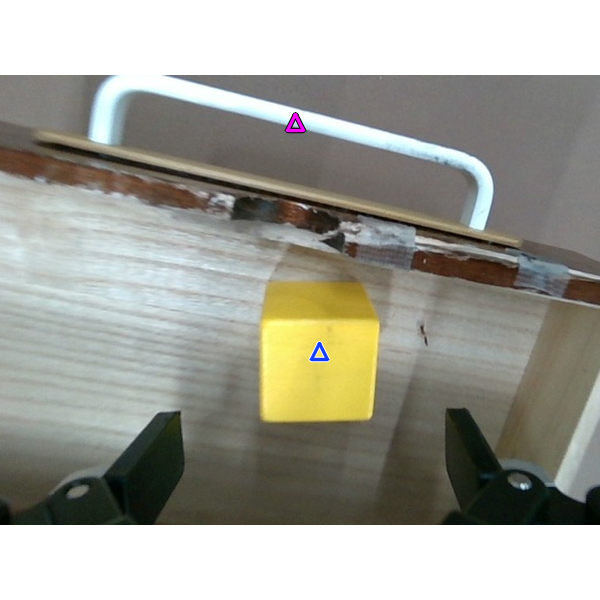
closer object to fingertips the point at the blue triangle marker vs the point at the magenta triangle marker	point at the blue triangle marker
